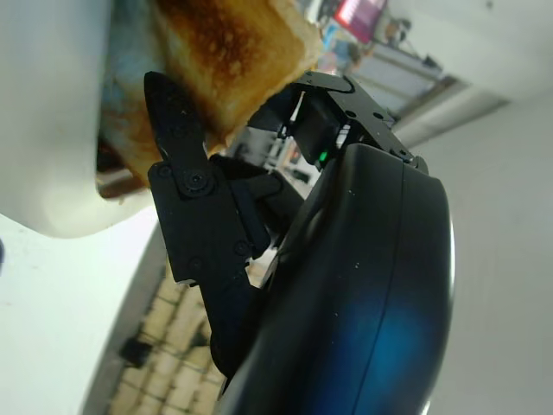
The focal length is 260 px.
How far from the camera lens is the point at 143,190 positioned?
0.396ft

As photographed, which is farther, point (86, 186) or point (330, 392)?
point (86, 186)

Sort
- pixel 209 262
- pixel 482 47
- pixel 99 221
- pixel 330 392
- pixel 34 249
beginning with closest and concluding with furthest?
pixel 330 392 → pixel 209 262 → pixel 99 221 → pixel 34 249 → pixel 482 47

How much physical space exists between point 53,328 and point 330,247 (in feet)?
1.604

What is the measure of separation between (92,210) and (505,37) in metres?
4.335

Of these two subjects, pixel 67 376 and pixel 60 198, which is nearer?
pixel 60 198

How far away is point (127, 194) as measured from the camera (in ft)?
0.370

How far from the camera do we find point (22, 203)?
7.9 cm

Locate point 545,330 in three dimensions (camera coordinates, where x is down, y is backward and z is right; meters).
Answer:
(1.010, -1.954, 2.211)

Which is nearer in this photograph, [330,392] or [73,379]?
[330,392]

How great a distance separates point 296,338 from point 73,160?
0.083 meters

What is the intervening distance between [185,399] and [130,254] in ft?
13.074

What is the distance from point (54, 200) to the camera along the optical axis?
8.2 cm

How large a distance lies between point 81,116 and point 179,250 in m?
0.050

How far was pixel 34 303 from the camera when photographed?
0.313 metres

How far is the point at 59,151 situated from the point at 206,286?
6.0 centimetres

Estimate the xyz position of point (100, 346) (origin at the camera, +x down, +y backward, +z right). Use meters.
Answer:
(0.312, -0.561, -0.362)

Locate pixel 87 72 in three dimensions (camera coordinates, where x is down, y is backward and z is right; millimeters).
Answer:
(-37, -72, -50)

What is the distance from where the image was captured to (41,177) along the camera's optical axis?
0.253ft

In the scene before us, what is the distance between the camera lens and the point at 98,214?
3.99 inches

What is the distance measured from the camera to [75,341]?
451 mm

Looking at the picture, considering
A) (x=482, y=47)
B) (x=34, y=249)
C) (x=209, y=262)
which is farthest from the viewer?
(x=482, y=47)

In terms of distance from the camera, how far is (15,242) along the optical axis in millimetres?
248
